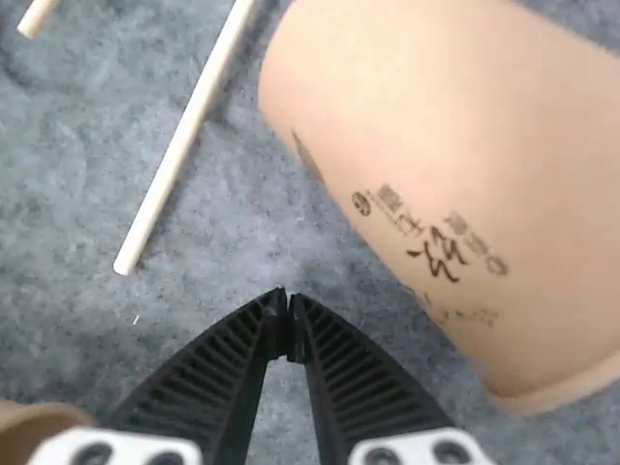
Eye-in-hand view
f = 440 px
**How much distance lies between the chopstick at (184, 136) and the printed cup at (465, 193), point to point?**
0.093 m.

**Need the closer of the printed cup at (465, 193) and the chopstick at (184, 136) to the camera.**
The printed cup.

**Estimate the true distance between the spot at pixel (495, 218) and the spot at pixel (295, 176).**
0.074 m.

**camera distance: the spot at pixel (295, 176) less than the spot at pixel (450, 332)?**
No.

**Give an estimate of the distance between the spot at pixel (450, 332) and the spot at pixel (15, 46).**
0.163 m.

